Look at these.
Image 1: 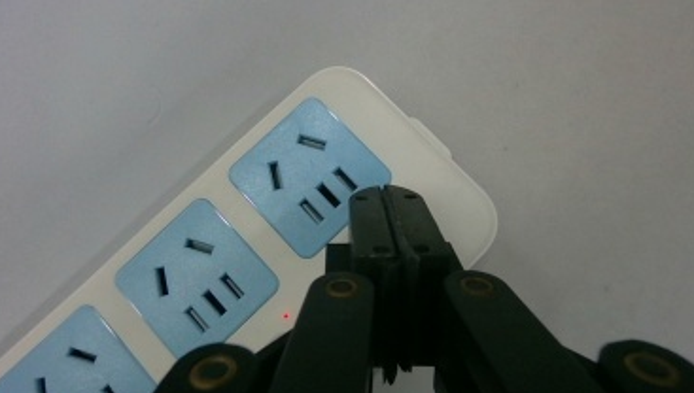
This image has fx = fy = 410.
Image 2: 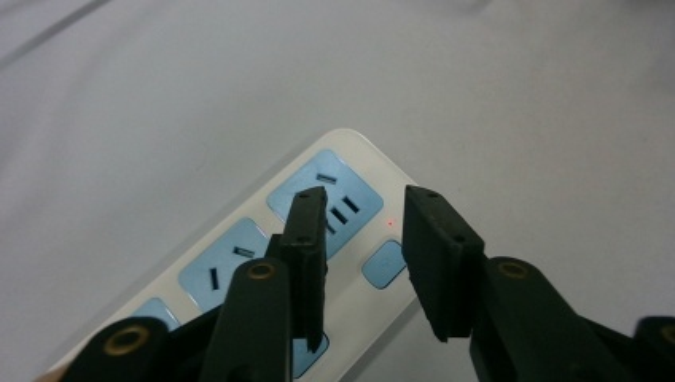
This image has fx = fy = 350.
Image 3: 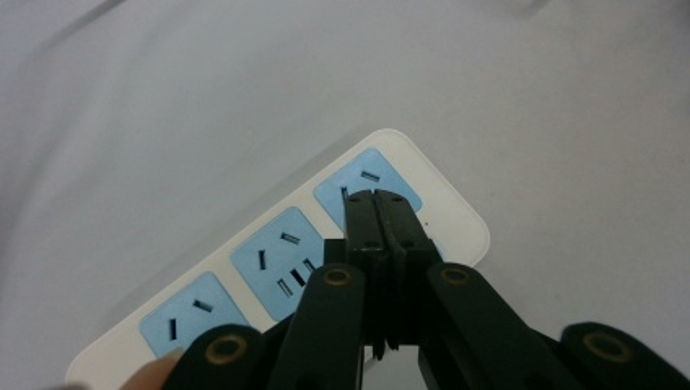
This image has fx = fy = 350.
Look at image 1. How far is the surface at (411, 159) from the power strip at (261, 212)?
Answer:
1.8 in
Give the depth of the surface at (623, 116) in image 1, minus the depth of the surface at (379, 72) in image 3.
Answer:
-2.1 in
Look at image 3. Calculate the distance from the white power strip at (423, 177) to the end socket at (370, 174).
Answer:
0.9 in
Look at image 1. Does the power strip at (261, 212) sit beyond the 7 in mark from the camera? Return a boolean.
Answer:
false
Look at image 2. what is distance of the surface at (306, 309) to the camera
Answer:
2.9 in
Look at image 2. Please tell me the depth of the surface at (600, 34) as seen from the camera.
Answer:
8.0 in
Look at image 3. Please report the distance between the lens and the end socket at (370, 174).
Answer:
6.0 in
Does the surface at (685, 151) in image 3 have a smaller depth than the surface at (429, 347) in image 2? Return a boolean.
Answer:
false
